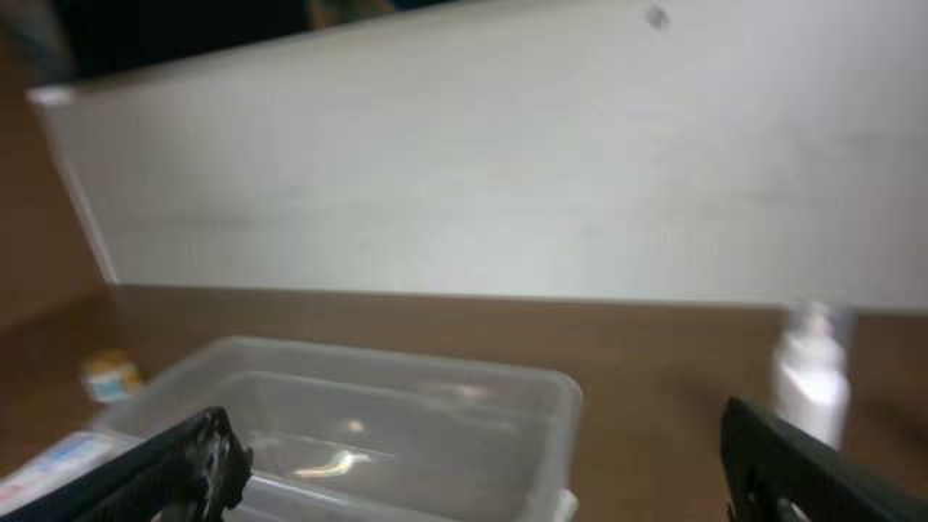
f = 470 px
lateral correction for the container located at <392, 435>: left
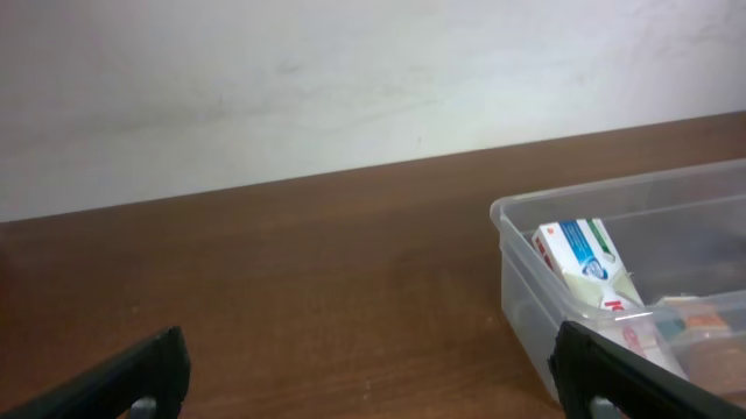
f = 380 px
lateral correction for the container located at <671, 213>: right
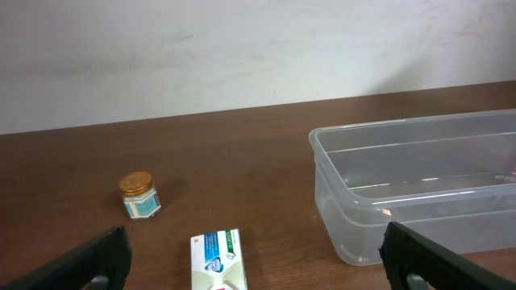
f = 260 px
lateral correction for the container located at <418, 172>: right
